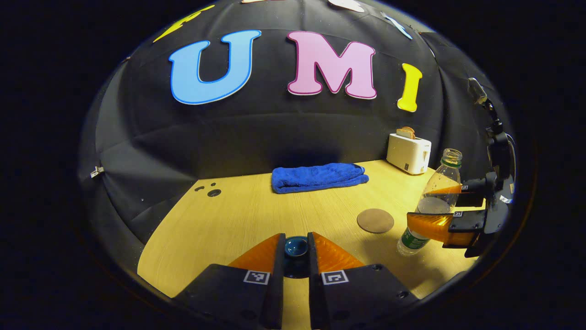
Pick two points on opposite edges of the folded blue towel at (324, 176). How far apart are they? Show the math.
Real size ~ 34.4 cm
Endpoints: (271, 181), (364, 173)
Apparent size = sqrt((364 - 271)**2 + (181 - 173)**2) = 93 px
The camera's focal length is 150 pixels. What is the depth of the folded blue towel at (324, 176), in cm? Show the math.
Distance = focal length * real size / apparent size = 150 * 34.4 / 93 = 55.5 cm
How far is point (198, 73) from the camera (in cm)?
30.1
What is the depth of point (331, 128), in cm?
54.0
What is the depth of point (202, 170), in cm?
55.0
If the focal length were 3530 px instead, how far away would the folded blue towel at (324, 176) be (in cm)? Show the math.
Distance = focal length * real size / apparent size = 3530 * 34.4 / 93 = 1305.7 cm
